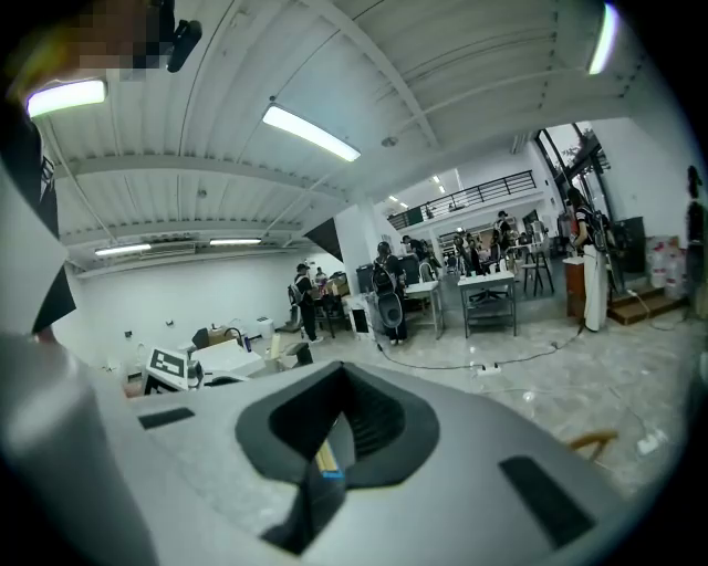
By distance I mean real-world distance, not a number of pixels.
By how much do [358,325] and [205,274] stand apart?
384.4 cm

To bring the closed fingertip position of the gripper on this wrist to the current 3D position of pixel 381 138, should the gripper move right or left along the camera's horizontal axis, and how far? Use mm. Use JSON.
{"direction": "right", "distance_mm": 459}

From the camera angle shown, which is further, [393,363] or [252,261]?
[252,261]

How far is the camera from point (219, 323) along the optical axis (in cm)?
353.8

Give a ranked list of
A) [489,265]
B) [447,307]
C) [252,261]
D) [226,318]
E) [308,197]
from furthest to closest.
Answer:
[252,261] → [226,318] → [308,197] → [447,307] → [489,265]

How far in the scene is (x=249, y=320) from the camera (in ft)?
13.350

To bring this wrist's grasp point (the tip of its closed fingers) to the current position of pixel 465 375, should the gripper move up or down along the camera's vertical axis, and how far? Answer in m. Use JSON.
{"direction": "down", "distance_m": 0.834}

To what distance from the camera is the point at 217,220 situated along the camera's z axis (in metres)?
2.622

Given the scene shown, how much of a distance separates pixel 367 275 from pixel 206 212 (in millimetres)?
3195

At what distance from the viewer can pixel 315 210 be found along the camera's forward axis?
11.602 ft

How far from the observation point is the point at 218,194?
6.459 ft

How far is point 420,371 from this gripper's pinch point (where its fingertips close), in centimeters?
188.4

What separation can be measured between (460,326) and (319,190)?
10.250 feet

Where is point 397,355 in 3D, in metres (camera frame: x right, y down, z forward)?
(0.673, 0.969, 2.023)

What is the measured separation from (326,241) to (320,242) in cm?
19.6

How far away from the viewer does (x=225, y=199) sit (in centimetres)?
215.1

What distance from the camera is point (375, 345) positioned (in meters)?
2.480

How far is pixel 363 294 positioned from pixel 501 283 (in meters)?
2.039

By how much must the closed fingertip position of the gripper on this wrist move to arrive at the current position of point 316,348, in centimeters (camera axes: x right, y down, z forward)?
(-52.5, 117.9, 279.2)

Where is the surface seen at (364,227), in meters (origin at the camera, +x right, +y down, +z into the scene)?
(0.328, -0.971, 2.891)

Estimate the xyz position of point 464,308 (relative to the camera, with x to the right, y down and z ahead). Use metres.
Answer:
(1.524, 0.358, 1.882)

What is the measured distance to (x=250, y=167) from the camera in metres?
1.700

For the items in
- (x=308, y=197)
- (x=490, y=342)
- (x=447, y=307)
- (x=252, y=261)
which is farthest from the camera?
(x=252, y=261)

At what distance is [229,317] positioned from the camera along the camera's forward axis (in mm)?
3718

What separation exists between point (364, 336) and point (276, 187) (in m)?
2.867

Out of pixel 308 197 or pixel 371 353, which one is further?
pixel 308 197

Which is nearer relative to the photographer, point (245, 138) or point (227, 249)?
point (245, 138)
